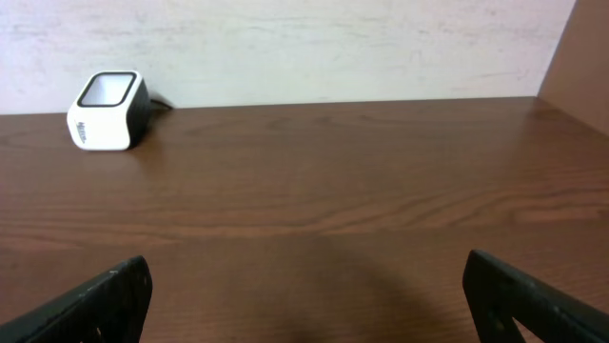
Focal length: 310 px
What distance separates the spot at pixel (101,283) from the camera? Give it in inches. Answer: approximately 3.0 in
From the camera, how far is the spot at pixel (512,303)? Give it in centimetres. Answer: approximately 7.4 cm
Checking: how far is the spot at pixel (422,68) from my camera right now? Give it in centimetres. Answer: approximately 58.7 cm
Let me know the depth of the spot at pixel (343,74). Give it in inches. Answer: approximately 23.0 in
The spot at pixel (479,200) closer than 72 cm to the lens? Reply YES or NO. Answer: YES
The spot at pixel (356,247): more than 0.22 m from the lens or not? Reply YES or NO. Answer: YES
